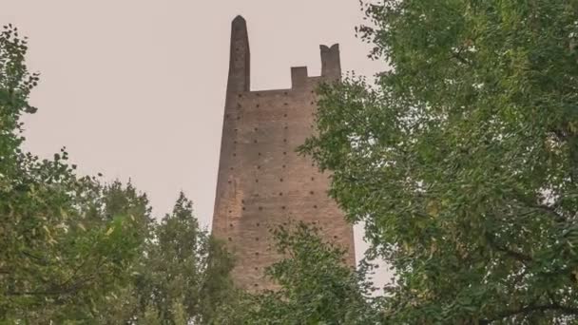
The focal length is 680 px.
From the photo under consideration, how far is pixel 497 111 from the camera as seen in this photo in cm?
596

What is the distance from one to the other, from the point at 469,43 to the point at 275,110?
1805cm

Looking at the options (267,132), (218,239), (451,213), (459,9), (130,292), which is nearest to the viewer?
(451,213)

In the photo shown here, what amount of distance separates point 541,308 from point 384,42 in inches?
192

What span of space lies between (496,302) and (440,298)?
0.40 meters

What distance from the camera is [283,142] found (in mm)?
24141

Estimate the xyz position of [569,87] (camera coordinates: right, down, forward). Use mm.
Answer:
(2275, -604, 5520)

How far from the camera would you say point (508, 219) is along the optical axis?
5117mm

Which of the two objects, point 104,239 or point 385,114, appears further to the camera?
point 385,114

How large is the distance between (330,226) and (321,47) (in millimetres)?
8286

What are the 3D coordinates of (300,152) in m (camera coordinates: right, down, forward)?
(0.17, -0.14, 9.67)

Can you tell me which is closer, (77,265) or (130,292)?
(77,265)

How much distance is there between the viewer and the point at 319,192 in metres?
22.8

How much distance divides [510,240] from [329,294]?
147 cm

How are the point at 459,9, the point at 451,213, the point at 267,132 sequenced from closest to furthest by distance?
1. the point at 451,213
2. the point at 459,9
3. the point at 267,132

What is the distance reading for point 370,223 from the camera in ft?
25.5

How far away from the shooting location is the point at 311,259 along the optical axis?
6066mm

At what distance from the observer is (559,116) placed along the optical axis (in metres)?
5.06

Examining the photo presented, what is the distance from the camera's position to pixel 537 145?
530cm

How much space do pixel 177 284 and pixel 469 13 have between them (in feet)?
22.2

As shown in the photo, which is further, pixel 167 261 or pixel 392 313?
pixel 167 261

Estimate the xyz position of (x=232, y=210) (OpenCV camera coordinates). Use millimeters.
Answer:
(-1851, 1571, 22297)

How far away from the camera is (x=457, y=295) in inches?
195
